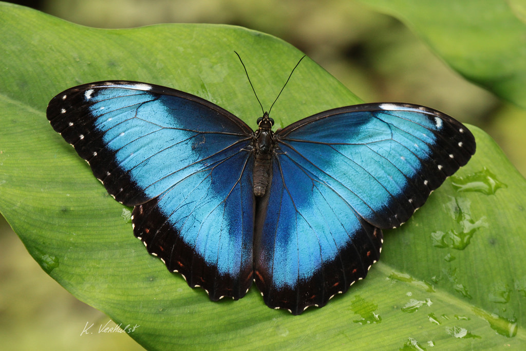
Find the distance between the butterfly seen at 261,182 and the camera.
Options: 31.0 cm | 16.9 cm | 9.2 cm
16.9 cm
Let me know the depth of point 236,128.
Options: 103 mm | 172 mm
172 mm
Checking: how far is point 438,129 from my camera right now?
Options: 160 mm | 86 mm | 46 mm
160 mm
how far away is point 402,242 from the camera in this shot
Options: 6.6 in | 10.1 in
6.6 in
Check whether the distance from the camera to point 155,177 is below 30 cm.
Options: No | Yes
Yes
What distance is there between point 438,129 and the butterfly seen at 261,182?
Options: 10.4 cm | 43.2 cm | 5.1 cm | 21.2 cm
5.1 cm
